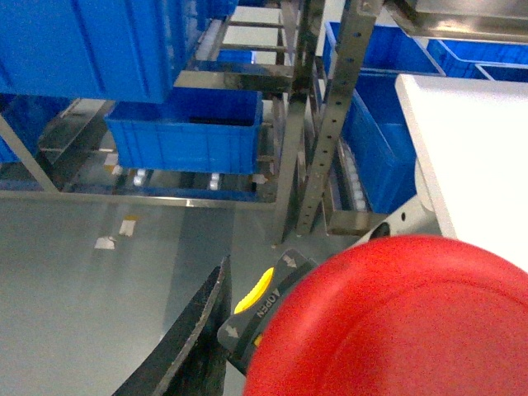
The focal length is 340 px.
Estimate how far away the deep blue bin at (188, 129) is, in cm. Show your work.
Actual size ≈ 41.3 cm
Edge pixels: (108, 125), (258, 133)
Apparent size = √((258 - 108)² + (133 - 125)²) = 150 px
Distance = focal length · actual size / apparent size = 340 · 41.3 / 150 = 93.6 cm
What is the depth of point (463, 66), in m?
1.168
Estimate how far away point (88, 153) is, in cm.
111.8
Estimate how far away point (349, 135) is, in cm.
101.9
